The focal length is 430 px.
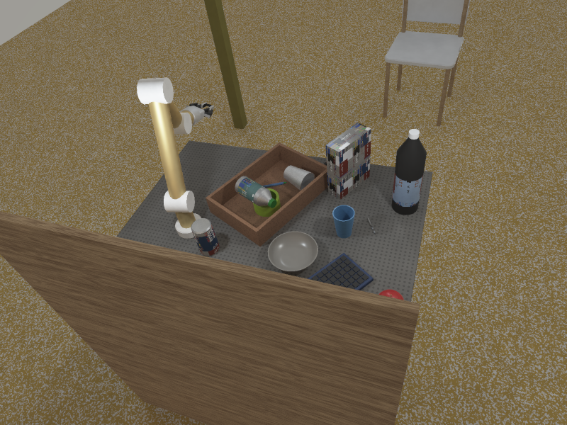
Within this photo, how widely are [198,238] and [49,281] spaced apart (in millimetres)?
426

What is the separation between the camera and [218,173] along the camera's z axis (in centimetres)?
170.8

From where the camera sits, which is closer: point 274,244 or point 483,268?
point 274,244

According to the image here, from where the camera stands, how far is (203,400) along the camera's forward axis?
1.542 meters

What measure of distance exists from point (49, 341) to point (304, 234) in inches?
62.47

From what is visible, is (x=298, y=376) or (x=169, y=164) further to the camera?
(x=169, y=164)

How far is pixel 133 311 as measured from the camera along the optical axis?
1.111 meters

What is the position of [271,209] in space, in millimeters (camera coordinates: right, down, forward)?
(-43, -11, 1490)

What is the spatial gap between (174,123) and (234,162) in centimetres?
38.5

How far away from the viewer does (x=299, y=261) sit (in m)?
1.361

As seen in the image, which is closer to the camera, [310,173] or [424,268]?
[310,173]

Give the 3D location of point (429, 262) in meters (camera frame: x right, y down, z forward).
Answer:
(0.758, 0.260, 2.234)

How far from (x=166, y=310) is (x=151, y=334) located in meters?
0.216

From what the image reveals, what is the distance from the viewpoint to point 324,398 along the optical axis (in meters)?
1.110

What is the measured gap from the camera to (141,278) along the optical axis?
942 mm

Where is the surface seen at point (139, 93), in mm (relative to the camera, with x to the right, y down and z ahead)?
(-408, -336, 1217)

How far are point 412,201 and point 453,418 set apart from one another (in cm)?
95.0

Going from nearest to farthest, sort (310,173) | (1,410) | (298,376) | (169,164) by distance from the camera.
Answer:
1. (298,376)
2. (169,164)
3. (310,173)
4. (1,410)

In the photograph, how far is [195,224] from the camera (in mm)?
1361

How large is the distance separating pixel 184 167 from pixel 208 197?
1.031ft

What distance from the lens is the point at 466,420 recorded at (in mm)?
1706

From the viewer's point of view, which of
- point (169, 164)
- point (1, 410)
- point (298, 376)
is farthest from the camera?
point (1, 410)

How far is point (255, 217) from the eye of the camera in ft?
4.973
